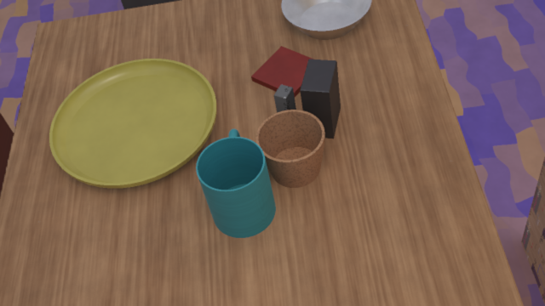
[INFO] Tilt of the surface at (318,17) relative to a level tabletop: 0 deg
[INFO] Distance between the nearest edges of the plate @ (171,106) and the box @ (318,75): 114 mm
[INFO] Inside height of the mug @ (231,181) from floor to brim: 83 mm
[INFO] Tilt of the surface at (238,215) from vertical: 0 deg
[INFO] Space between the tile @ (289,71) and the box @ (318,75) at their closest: 31 mm
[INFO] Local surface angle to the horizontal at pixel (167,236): 0 deg
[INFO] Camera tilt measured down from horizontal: 50 deg
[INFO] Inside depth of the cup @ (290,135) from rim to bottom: 54 mm
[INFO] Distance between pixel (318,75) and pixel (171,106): 216 mm
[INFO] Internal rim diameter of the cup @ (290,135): 71 mm
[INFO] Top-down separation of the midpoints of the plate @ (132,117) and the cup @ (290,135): 222 mm
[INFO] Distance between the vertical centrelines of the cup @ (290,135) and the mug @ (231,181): 82 mm
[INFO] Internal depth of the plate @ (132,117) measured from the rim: 16 mm
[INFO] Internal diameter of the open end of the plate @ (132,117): 208 mm
